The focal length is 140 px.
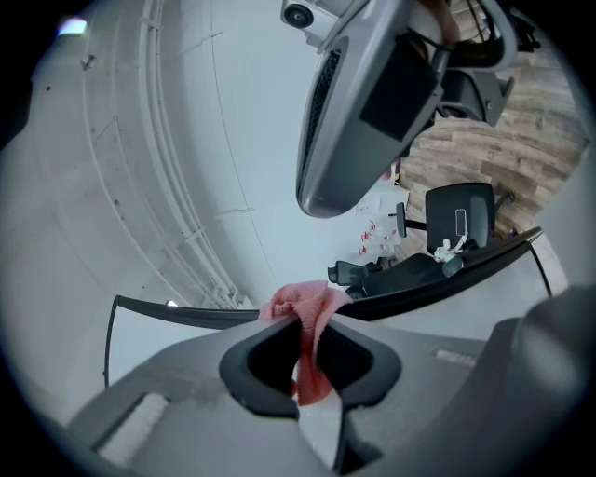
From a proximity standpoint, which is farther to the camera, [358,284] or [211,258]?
[358,284]

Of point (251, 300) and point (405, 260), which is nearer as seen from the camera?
point (405, 260)

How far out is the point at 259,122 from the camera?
1.286 meters

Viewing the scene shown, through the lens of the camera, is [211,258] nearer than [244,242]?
Yes

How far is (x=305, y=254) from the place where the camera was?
235.5 centimetres

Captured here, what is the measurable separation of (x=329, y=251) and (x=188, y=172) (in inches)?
96.77

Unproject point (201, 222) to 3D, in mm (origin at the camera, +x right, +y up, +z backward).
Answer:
(-1621, 332, -2008)

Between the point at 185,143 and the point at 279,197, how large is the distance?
1511 mm

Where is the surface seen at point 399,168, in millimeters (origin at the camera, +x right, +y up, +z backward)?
(1337, 1007, -1540)

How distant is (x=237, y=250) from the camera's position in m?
2.342

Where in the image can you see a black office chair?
[461, 219]

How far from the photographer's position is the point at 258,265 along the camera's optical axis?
2556 millimetres

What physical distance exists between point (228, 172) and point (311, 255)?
176.9 centimetres

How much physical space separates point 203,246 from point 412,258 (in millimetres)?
2297

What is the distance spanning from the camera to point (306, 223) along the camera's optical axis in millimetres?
2024

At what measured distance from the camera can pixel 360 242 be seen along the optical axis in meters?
2.177

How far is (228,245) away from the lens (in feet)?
7.492

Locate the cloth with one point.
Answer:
(306, 313)

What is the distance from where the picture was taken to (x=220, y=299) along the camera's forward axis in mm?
2240
